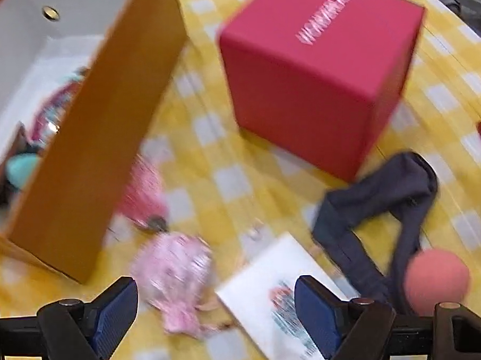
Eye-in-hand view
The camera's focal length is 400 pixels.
Prompt: If a gripper meant to grasp the rightmost of the dark blue headband or the pink patterned pouch in the image slipped onto the other one, which did it end up grasping?
Response: The pink patterned pouch

Prompt: If you convert top-origin pixel y to y-up coordinates using y' = height - y, which has the smaller y', the pink toy or the pink patterned pouch?
Response: The pink patterned pouch

Prompt: In a depth map where nearer surfaces are rendered brighter, which of the coral ball or the pink toy would appear brighter?
Response: The coral ball

Prompt: With x increasing rightward, is the step dx from the image centre to the open orange box @ (103, 112) positive?
Response: No

Prompt: Moving the pink patterned pouch only sideways to close the gap with the dark blue headband, does it go right or left?
Response: Right

Prompt: Along the image's horizontal, which way should someone push the coral ball to move it toward the white card @ (278, 319), right or left?
Response: Left

